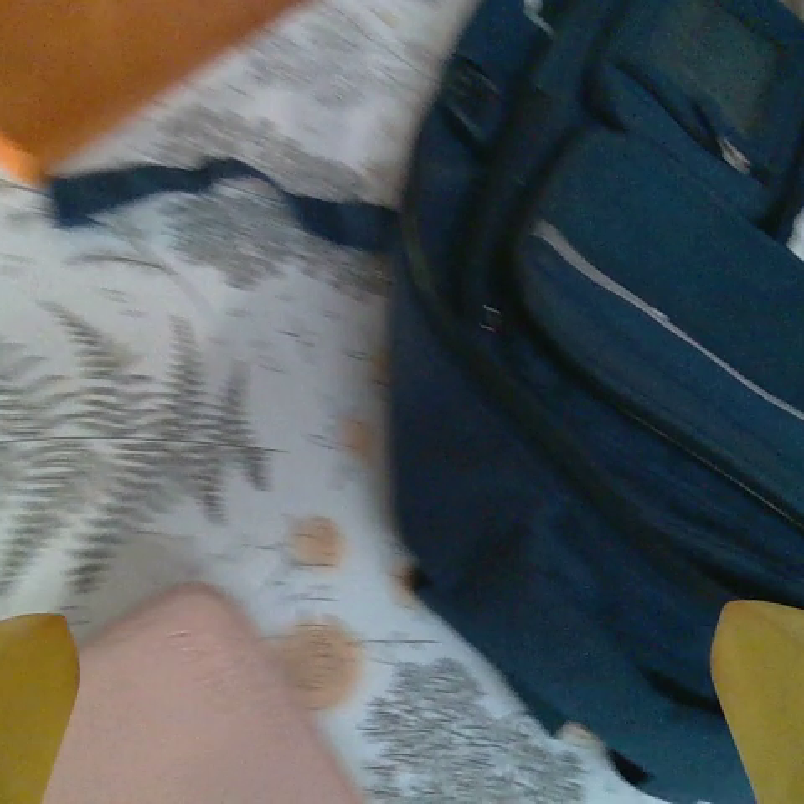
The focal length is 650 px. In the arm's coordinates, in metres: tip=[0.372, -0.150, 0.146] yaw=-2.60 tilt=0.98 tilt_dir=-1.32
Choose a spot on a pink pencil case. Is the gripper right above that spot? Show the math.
Pink pencil case: at (186, 712)
Spot straight below the gripper: (249, 683)
Gap right in the picture ≈ -0.016 m
Gap up in the picture ≈ -0.007 m
Picture right, in the arm's axes = (cos(yaw), sin(yaw)) = (cos(-2.60), sin(-2.60)) = (-0.857, -0.516)
Picture up, in the arm's axes = (-sin(yaw), cos(yaw)) = (0.516, -0.857)
Move = gap right × picture right + gap up × picture up = -0.016 × (-0.857, -0.516) + (-0.007) × (0.516, -0.857) = (0.010, 0.014) m
Goal = tip + move = (0.372, -0.150) + (0.010, 0.014) = (0.382, -0.136) m
Length of the move = √(0.010² + 0.014²) = 0.017 m
Lined up (within 0.02 m)? 0.017 < 0.02, so yes
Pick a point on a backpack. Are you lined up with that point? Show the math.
Backpack: at (649, 238)
Spot straight below the gripper: (249, 683)
Gap right in the picture ≈ 0.149 m
Gap up in the picture ≈ 0.174 m
Picture right, in the arm's axes = (cos(yaw), sin(yaw)) = (cos(-2.60), sin(-2.60)) = (-0.857, -0.516)
Picture up, in the arm's axes = (-sin(yaw), cos(yaw)) = (0.516, -0.857)
Move = gap right × picture right + gap up × picture up = 0.149 × (-0.857, -0.516) + 0.174 × (0.516, -0.857) = (-0.038, -0.226) m
Goal = tip + move = (0.372, -0.150) + (-0.038, -0.226) = (0.334, -0.376) m
Length of the move = √((-0.038)² + (-0.226)²) = 0.229 m
Lined up (within 0.02 m)? 0.229 ≥ 0.02, so no
